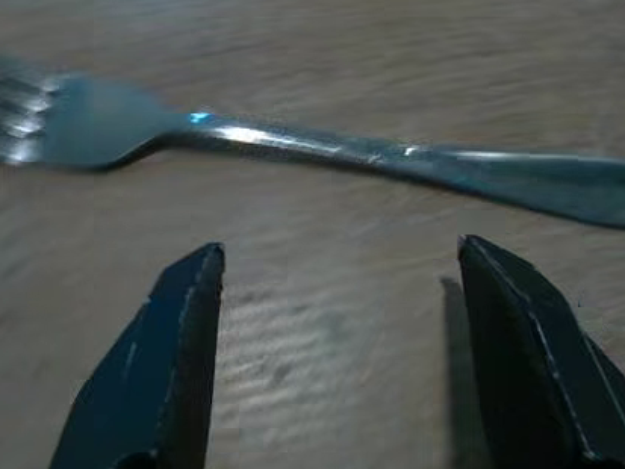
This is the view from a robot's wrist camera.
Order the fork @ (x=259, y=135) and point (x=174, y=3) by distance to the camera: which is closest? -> the fork @ (x=259, y=135)
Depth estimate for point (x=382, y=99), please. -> approx. 144 mm
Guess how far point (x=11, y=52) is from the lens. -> approx. 136 mm
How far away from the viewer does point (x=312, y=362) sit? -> approx. 111 mm
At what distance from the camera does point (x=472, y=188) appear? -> approx. 132 mm
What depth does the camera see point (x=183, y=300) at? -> approx. 84 mm
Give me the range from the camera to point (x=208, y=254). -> approx. 93 mm
